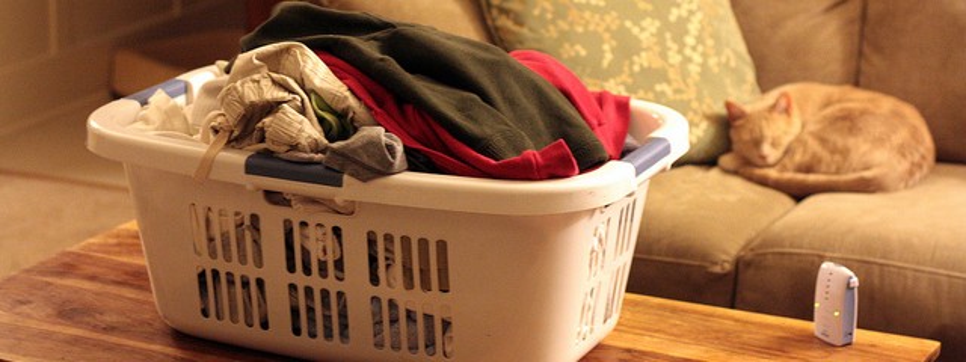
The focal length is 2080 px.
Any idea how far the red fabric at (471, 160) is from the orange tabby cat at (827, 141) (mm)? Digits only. 1366
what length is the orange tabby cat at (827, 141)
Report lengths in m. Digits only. 0.367
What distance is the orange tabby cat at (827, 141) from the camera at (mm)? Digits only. 3777
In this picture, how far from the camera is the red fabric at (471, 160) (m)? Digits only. 2.571
